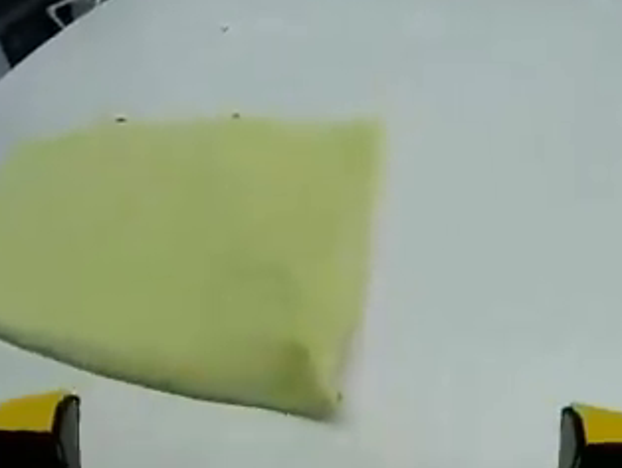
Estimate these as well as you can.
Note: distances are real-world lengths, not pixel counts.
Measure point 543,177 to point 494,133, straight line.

Approx. 0.056 m

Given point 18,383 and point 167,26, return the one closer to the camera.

Point 18,383

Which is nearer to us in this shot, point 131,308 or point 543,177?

Point 131,308

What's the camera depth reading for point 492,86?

Approx. 0.334 m

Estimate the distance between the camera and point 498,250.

Approx. 0.215 m

